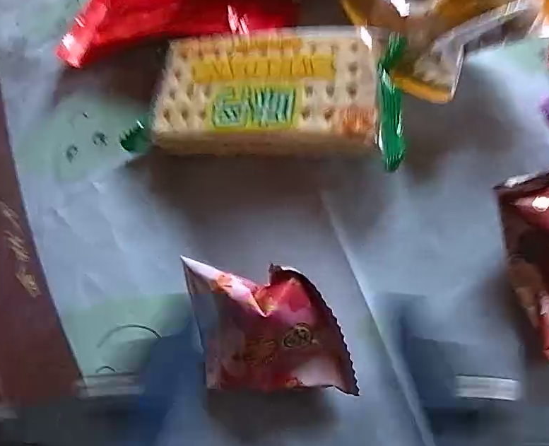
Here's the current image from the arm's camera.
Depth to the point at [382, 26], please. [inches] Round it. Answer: roughly 7 inches
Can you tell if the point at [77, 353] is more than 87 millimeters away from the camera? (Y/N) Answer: Y
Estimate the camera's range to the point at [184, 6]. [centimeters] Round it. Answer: roughly 19 centimeters
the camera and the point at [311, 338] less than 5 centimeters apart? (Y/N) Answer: N
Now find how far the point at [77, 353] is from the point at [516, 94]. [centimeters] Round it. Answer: roughly 22 centimeters
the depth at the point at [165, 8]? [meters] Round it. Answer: roughly 0.19 meters
